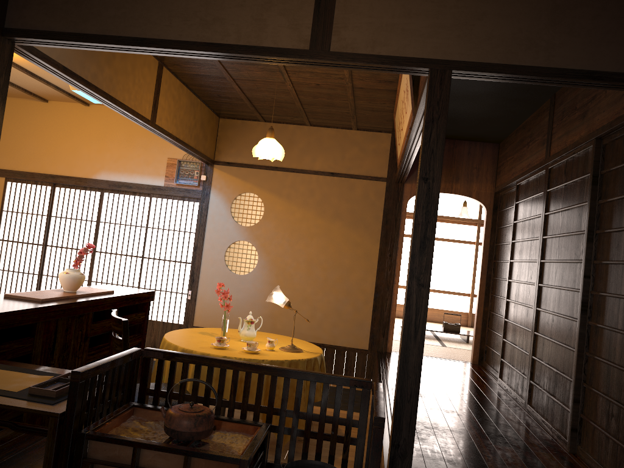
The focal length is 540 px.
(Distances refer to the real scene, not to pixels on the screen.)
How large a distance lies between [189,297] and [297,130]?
2440 mm

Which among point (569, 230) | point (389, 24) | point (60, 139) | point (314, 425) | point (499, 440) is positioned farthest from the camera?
point (60, 139)

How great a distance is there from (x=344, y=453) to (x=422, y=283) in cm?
86

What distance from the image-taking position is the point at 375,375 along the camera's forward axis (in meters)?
5.85

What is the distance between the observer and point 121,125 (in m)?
6.90

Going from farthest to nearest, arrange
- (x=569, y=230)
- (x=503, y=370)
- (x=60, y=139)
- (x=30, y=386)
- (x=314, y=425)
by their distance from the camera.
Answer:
(x=60, y=139) → (x=503, y=370) → (x=314, y=425) → (x=569, y=230) → (x=30, y=386)

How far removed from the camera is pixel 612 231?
3.21 metres

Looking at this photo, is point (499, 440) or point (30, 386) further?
point (499, 440)

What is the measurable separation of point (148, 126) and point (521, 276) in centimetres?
362

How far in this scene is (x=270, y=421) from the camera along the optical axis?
2.53 meters

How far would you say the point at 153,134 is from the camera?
685cm

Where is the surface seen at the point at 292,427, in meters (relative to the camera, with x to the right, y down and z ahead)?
(-0.09, 0.97, 2.52)

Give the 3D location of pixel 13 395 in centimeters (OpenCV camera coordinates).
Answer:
(-121, 72, 219)

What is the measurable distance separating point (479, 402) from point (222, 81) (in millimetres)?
3714

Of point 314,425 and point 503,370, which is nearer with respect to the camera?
point 314,425

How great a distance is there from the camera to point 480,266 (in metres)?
6.33

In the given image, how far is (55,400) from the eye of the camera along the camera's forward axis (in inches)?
85.8

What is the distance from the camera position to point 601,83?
2.56 metres

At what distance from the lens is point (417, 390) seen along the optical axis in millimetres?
2499

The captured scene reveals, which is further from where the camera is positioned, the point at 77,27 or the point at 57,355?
the point at 57,355

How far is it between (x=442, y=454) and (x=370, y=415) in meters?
0.92

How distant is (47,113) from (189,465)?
6325mm

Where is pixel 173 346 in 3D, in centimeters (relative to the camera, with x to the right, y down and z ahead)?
(-104, 96, 405)
